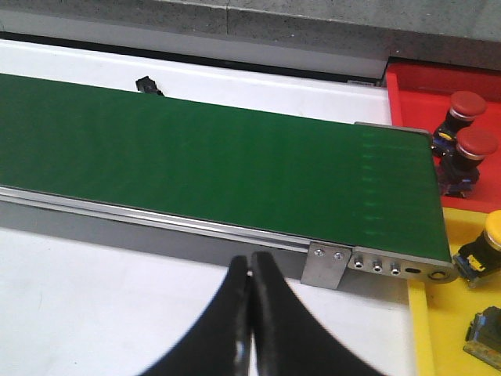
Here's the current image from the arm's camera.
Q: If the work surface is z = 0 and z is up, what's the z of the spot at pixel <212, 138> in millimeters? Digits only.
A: 72
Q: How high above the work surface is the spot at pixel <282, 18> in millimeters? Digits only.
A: 91
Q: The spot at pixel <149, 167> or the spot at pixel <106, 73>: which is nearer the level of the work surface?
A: spot at pixel <106, 73>
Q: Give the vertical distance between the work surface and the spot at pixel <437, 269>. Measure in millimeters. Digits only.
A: 65
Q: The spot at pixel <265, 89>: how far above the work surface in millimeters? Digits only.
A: 0
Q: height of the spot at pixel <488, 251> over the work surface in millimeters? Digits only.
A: 52
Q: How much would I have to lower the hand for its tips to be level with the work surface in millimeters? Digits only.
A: 220
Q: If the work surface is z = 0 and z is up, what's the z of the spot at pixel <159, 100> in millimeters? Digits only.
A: 73
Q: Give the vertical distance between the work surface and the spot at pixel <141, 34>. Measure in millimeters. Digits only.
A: 37
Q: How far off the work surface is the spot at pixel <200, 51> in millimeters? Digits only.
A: 20
